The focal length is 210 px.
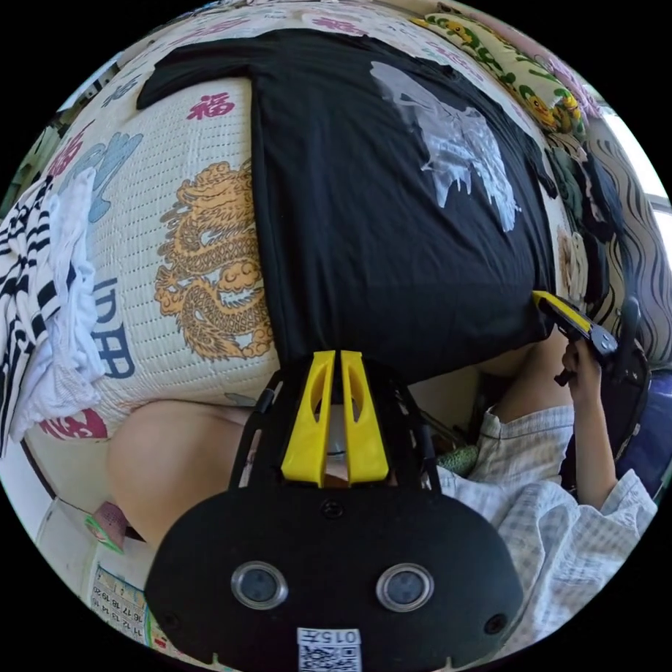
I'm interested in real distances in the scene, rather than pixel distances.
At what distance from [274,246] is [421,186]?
0.605ft

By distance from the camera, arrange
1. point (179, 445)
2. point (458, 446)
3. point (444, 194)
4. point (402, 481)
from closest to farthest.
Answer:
point (402, 481), point (179, 445), point (444, 194), point (458, 446)

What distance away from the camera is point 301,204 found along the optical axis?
0.162 metres

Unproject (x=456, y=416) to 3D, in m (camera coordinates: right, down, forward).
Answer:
(0.754, 0.491, 1.086)

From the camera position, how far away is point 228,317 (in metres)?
0.163

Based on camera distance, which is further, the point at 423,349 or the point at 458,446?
the point at 458,446

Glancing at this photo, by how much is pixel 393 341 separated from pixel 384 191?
0.163m

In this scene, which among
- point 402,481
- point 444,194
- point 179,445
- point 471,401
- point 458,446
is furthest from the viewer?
point 471,401

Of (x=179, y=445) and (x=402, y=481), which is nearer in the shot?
(x=402, y=481)

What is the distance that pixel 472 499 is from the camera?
197mm

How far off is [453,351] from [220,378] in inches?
11.05

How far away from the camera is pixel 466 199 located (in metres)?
0.214

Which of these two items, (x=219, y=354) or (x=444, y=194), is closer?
(x=219, y=354)

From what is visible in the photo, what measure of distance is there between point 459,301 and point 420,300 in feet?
0.211

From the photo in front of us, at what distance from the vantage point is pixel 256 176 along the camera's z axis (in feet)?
0.477

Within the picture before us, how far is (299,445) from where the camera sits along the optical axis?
2.64 inches

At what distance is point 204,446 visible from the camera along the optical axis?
0.529 feet

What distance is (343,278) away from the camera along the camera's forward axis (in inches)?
7.30

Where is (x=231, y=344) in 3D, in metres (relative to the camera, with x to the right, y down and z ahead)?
(-0.092, 0.006, 0.168)

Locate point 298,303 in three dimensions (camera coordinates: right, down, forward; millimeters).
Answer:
(-32, -28, 177)

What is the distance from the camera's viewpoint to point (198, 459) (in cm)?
14.9

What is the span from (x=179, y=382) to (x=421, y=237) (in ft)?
0.969

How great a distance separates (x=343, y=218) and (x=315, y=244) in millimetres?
40
